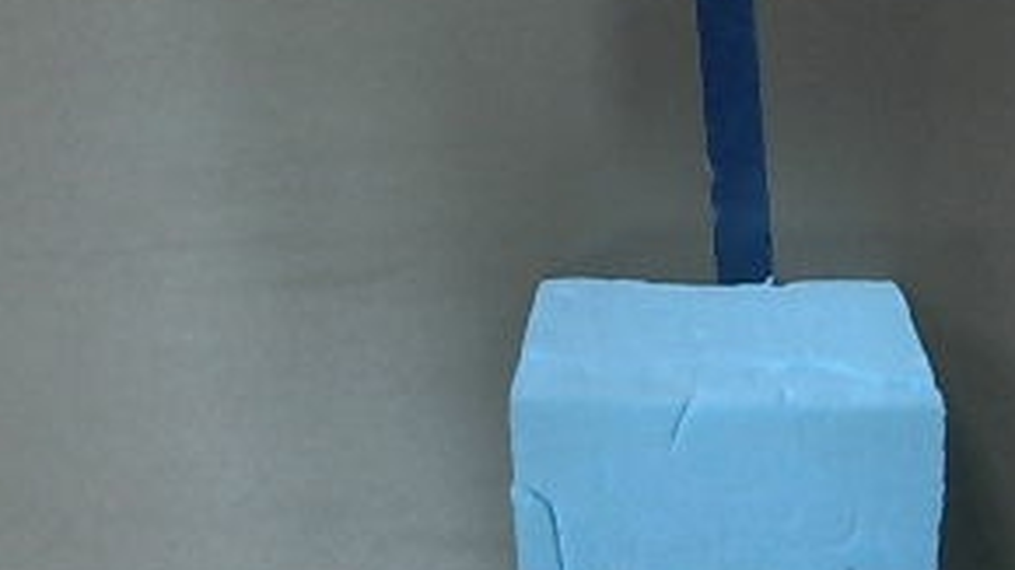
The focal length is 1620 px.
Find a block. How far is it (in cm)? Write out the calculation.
Pixel: (726, 445)
Edge pixels: (517, 539), (937, 544)
Size in pixels = sqrt((937 - 517)^2 + (544 - 539)^2) = 420 px
Physical size ≈ 5.8 cm
Depth = focal length * physical size / size in pixels = 1620 * 5.8 / 420 = 22.4 cm
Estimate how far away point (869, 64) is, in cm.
27.6
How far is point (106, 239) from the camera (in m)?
0.281
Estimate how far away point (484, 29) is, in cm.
27.6
